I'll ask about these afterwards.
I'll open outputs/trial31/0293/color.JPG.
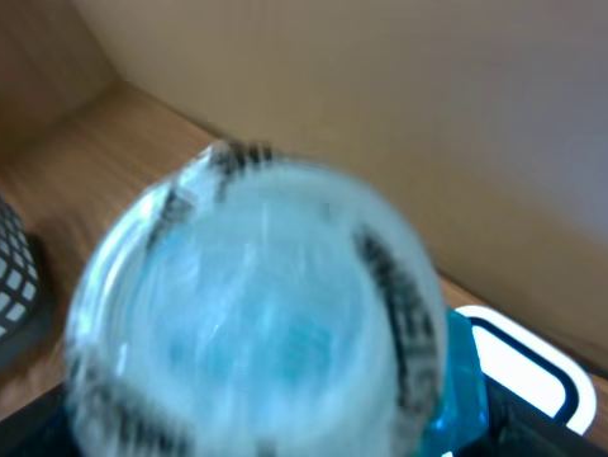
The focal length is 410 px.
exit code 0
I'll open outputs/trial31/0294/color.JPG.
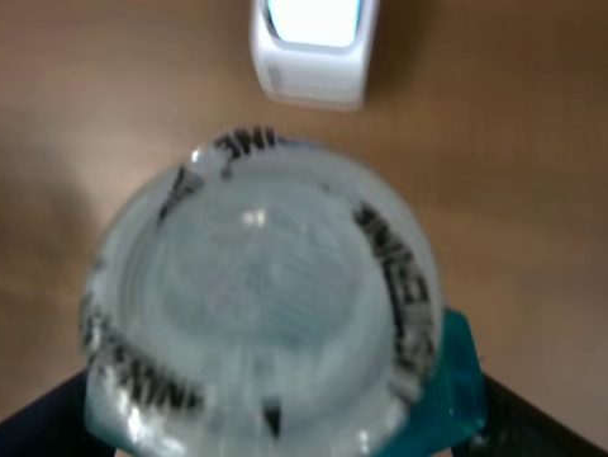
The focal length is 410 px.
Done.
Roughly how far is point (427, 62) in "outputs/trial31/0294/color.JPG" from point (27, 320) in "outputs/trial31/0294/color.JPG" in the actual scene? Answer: approx. 455 mm
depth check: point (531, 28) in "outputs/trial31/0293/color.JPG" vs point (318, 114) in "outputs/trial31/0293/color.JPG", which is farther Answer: point (318, 114) in "outputs/trial31/0293/color.JPG"
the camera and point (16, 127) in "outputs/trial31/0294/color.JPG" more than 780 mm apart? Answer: no
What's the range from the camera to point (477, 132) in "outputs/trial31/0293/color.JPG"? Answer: approx. 245 mm
